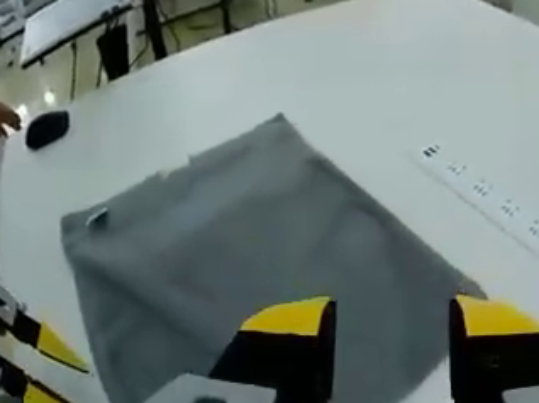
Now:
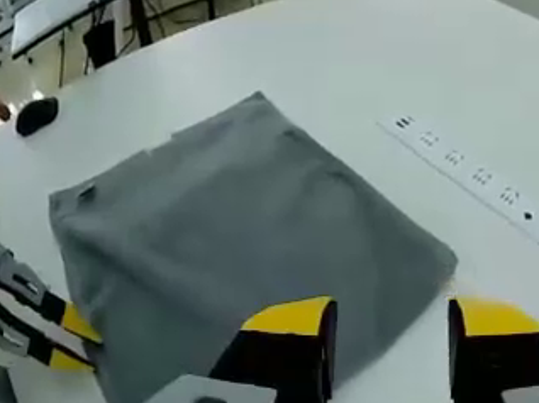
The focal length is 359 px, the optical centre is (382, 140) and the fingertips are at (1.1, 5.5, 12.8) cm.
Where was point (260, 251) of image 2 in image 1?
[284, 287]
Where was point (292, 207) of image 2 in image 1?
[317, 241]
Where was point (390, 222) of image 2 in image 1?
[418, 259]
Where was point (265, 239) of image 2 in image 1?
[288, 274]
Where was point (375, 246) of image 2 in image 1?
[403, 284]
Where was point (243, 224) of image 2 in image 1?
[266, 258]
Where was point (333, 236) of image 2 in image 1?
[359, 273]
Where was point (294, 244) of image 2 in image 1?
[319, 281]
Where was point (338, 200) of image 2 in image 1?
[364, 235]
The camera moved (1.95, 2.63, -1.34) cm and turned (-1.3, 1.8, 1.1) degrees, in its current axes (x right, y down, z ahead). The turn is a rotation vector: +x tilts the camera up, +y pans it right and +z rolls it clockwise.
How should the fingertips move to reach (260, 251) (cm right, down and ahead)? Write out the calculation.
Match in image 1: (284, 287)
Lens distortion: too large to triangulate
Estimated depth ≈ 32.6 cm
Right of the camera ≈ -12.0 cm
Down from the camera ≈ 10.9 cm
Offset = (right, down, depth) - fingertips = (-12.0, 10.9, 32.6) - (1.1, 5.5, 12.8) = (-13.1, 5.4, 19.8) cm
Between the fingers? no
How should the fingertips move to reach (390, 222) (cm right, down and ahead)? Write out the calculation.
Match in image 1: (418, 259)
Lens distortion: too large to triangulate
Estimated depth ≈ 36.6 cm
Right of the camera ≈ 0.9 cm
Down from the camera ≈ 8.5 cm
Offset = (right, down, depth) - fingertips = (0.9, 8.5, 36.6) - (1.1, 5.5, 12.8) = (-0.2, 3.0, 23.8) cm
Between the fingers? no
